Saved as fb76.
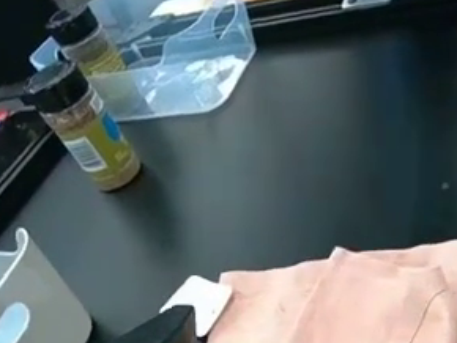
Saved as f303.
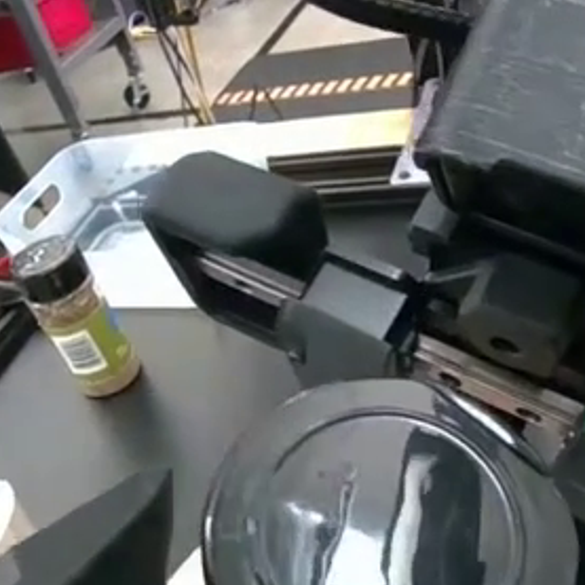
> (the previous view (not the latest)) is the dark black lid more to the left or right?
Left.
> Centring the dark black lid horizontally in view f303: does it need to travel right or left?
Left.
